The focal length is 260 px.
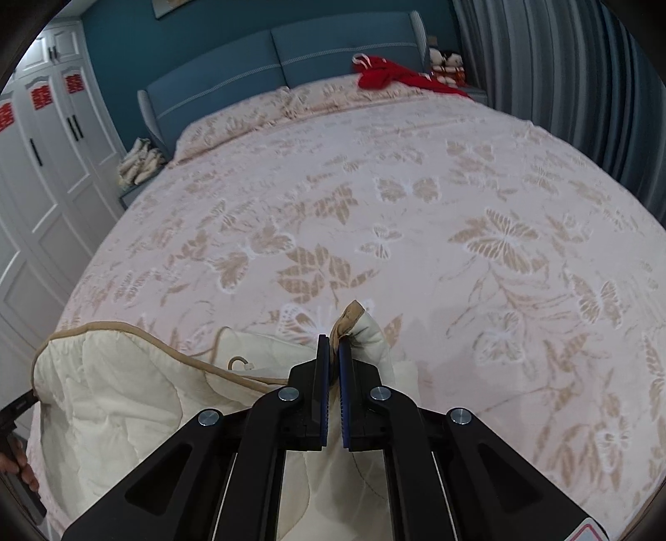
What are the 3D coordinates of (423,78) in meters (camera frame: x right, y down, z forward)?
(0.484, -1.098, 1.026)

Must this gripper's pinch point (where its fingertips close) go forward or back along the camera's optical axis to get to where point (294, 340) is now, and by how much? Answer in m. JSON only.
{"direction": "forward", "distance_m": 0.143}

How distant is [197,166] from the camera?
0.93 metres

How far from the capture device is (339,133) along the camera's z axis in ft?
2.45

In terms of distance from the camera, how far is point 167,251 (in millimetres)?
482

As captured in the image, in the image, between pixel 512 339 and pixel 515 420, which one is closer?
pixel 515 420

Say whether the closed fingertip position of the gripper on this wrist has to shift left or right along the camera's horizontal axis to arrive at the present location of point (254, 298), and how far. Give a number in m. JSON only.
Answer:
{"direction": "left", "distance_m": 0.106}

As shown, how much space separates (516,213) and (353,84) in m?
1.15

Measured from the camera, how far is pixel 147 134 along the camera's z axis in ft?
4.39

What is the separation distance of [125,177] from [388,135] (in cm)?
183.2

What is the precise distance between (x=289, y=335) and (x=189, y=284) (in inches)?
9.05

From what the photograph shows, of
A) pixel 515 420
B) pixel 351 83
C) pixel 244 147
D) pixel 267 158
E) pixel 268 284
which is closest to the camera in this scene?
pixel 515 420

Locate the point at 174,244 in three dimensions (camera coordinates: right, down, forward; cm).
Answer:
(-36.1, -7.9, 49.6)

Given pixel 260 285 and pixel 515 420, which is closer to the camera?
pixel 515 420

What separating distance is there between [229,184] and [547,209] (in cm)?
75.0

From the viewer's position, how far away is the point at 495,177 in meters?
0.41

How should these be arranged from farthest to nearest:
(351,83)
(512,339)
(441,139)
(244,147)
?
(351,83), (244,147), (441,139), (512,339)

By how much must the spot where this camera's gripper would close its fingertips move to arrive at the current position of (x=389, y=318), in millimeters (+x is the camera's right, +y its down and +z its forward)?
(57, 5, 135)

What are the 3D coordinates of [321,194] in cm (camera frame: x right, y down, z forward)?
(-2.6, -16.1, 47.2)

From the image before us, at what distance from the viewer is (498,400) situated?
0.581ft

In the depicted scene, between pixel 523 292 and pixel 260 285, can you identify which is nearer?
pixel 523 292

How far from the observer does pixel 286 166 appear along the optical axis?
0.62 meters

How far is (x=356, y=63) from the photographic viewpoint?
1113 mm

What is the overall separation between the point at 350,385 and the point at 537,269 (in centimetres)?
31.0

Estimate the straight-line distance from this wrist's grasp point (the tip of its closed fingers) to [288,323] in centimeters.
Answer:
16.9

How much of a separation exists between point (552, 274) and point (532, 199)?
0.19 m

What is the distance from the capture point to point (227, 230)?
470mm
